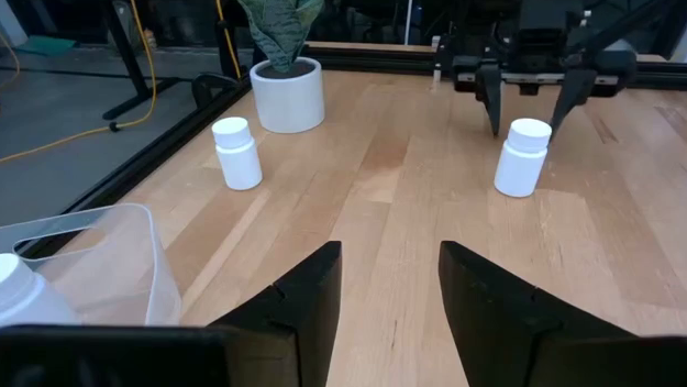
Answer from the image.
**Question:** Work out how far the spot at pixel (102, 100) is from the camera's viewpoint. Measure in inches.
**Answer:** The camera is 102.2 in from the spot at pixel (102, 100).

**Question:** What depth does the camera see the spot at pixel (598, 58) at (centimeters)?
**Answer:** Depth: 37.1 cm.

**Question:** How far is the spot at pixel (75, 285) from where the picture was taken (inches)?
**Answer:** It's 11.5 in away.

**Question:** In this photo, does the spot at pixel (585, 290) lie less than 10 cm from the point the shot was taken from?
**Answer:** No

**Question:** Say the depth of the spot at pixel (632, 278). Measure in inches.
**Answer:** 10.6 in or so.

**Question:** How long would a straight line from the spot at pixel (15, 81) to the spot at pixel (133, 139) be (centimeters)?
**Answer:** Somewhere around 179.2 cm.

